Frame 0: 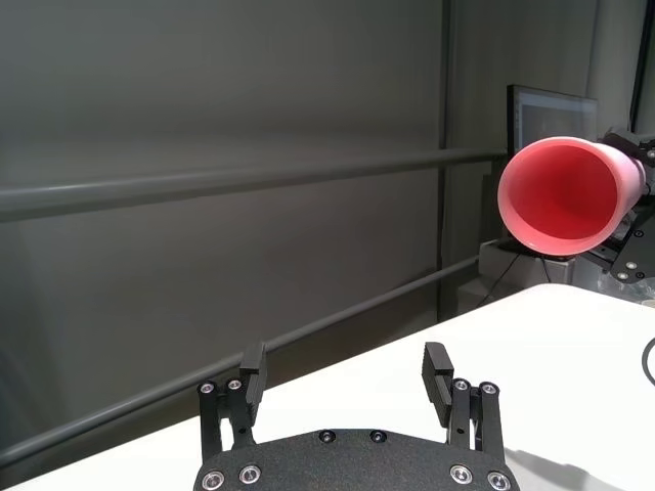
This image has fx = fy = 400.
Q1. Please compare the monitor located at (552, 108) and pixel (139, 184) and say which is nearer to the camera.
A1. pixel (139, 184)

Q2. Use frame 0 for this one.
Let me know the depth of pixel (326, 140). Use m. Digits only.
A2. 1.060

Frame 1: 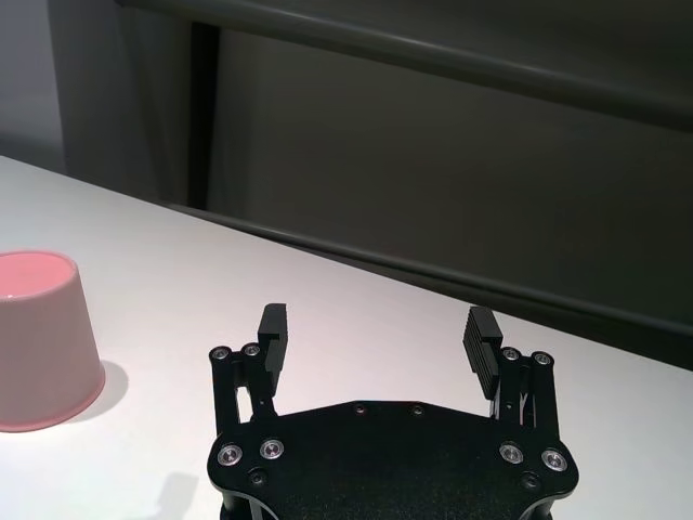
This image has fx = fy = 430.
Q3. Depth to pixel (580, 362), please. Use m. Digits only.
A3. 0.402

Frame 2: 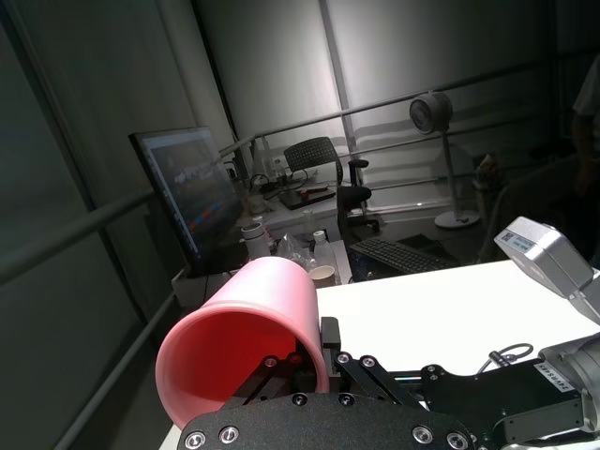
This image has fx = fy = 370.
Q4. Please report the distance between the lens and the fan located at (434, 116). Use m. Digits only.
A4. 2.425

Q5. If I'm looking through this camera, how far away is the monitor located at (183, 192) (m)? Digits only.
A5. 0.989

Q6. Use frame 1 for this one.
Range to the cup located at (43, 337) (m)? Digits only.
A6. 0.218

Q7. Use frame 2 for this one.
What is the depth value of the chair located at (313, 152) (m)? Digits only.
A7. 2.948

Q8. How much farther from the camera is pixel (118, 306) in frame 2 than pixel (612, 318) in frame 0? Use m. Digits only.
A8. 0.575

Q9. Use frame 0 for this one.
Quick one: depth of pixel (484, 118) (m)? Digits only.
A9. 1.538

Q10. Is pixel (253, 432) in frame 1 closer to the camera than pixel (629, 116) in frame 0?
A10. Yep.

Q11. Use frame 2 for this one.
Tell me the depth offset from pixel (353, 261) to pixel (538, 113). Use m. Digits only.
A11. 1.272

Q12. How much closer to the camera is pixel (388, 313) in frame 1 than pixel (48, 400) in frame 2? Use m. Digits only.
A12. 0.452

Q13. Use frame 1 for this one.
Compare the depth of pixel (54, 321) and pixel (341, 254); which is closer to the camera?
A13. pixel (54, 321)

